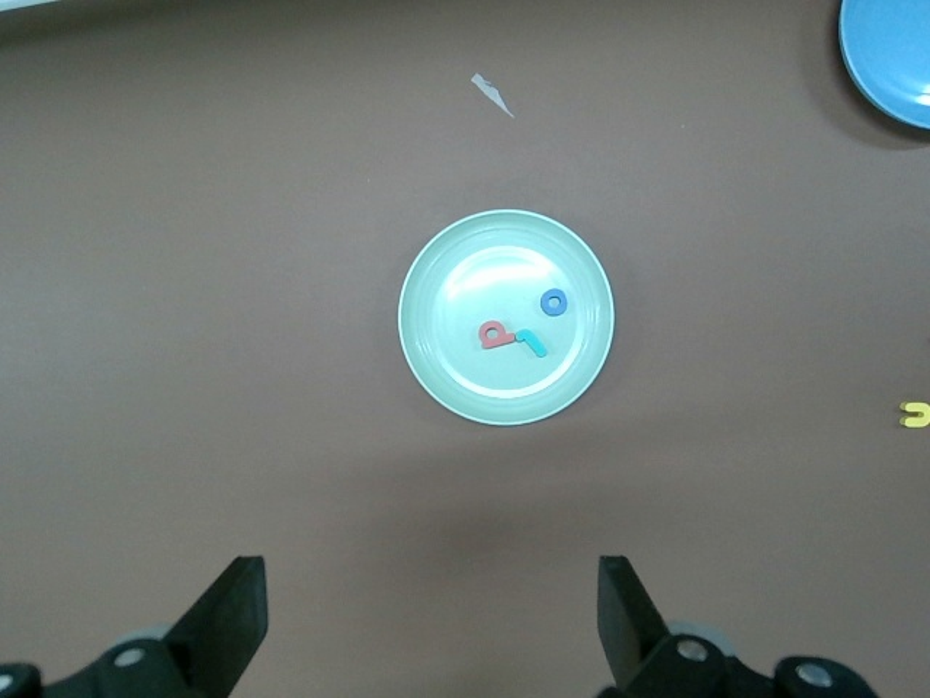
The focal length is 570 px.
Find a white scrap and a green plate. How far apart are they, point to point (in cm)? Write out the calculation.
White scrap: pixel (494, 95), depth ≈ 53.4 cm
Green plate: pixel (465, 278), depth ≈ 53.6 cm
Difference across the image ≈ 17.7 cm
Depth difference = 53.6 − 53.4 = 0.2 cm
Total distance = √(difference across the image² + depth difference²) = √(17.7² + 0.2²) = 17.7 cm
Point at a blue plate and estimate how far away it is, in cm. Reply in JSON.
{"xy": [890, 51], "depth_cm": 51.2}
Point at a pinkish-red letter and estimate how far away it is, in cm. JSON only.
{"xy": [494, 336], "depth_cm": 53.8}
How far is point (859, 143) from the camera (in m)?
0.521
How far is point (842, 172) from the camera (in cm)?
52.3
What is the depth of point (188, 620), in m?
0.117
